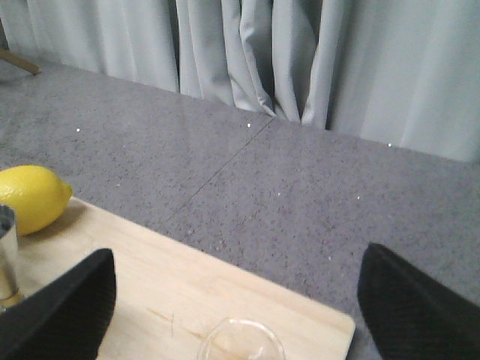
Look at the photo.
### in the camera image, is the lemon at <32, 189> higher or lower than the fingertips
higher

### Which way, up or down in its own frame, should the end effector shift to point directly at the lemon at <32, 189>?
down

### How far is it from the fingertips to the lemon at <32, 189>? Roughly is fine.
290 millimetres

